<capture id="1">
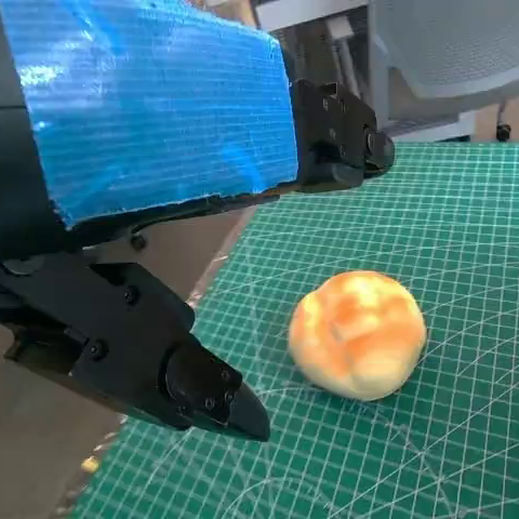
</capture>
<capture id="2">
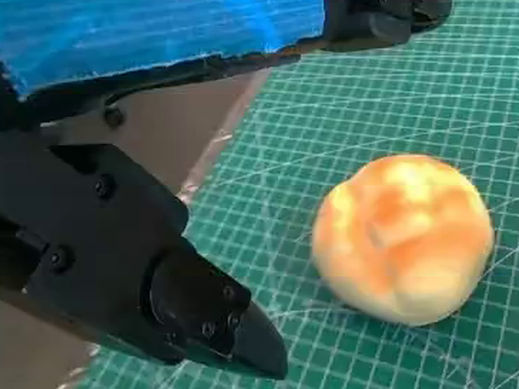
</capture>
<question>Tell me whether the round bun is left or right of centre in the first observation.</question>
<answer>right</answer>
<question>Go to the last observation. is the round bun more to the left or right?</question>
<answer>right</answer>
